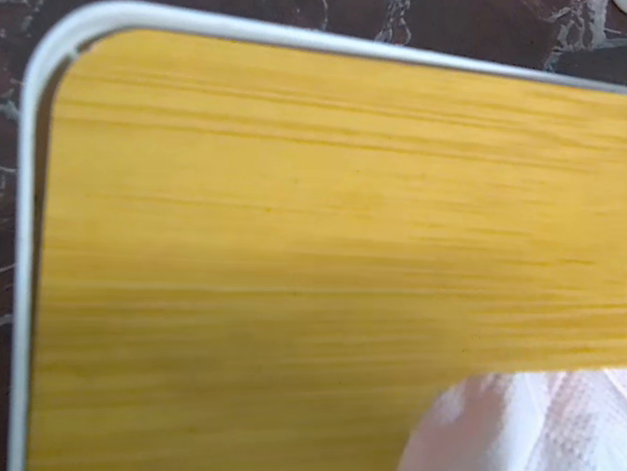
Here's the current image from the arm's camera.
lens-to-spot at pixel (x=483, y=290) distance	10.1 centimeters
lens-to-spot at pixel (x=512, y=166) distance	10.5 centimeters
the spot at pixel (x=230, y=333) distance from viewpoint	8.6 centimeters
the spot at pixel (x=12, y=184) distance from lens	15.8 centimeters
